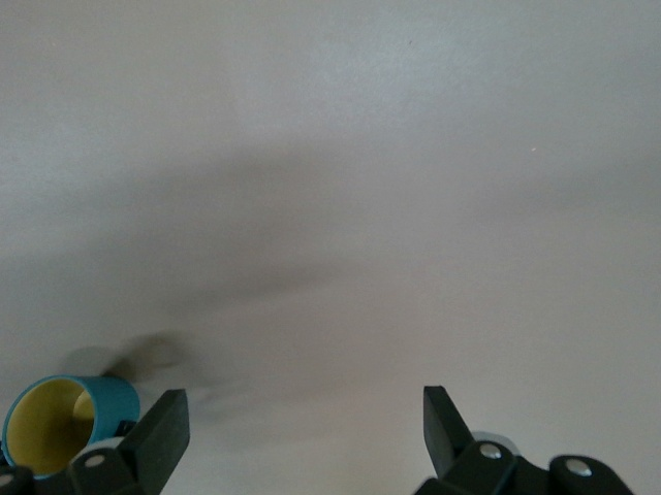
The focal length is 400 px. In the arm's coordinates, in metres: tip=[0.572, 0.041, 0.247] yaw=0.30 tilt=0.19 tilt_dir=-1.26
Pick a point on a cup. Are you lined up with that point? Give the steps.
Cup: pixel (63, 423)
Going straight down, the gripper lands at: (319, 234)
Offset right in the picture ≈ -0.275 m
Offset up in the picture ≈ -0.193 m
Picture right, in the arm's axes = (cos(yaw), sin(yaw)) = (cos(0.30), sin(0.30)) = (0.955, 0.296)
Picture up, in the arm's axes = (-sin(yaw), cos(yaw)) = (-0.296, 0.955)
Move = offset right · picture right + offset up · picture up = -0.275 · (0.955, 0.296) + (-0.193) · (-0.296, 0.955) = (-0.205, -0.266) m
Goal = tip + move = (0.572, 0.041) + (-0.205, -0.266) = (0.367, -0.225) m
Distance to move = √((-0.205)² + (-0.266)²) = 0.336 m
Lined up (within 0.02 m)? 0.336 ≥ 0.02, so no
